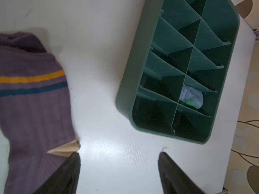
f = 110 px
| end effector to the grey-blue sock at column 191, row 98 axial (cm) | 16.5 |
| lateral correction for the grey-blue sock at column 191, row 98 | right |
